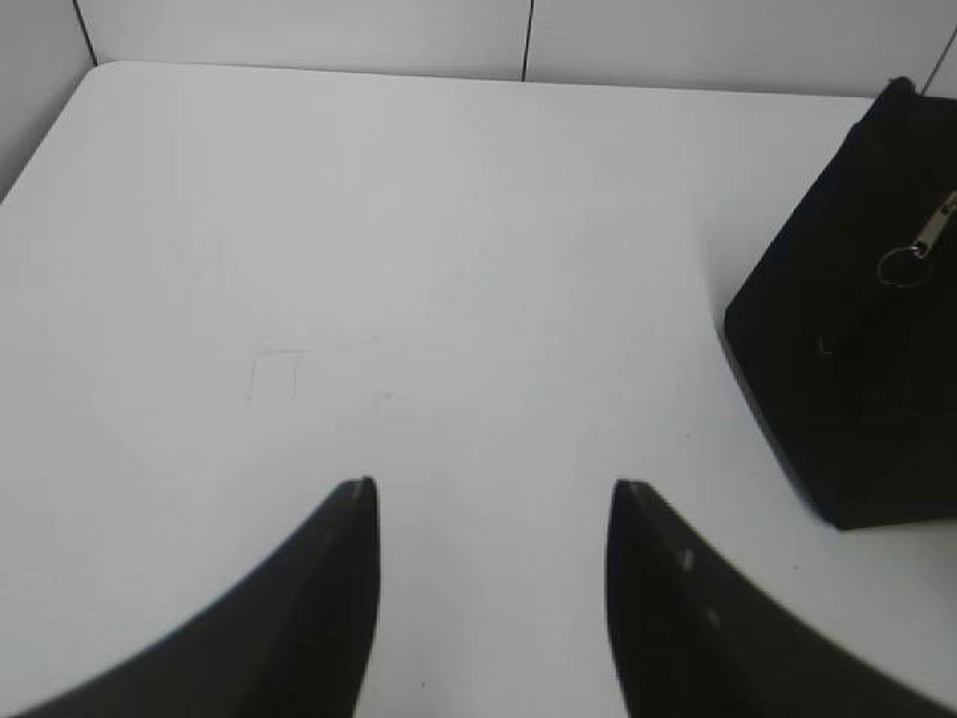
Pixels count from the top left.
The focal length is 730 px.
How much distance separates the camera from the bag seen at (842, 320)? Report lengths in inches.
14.6 inches
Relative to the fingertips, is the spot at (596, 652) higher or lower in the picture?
lower
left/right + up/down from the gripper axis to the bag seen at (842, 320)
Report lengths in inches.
right: 6.9 inches / down: 1.9 inches
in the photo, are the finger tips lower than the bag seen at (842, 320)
yes
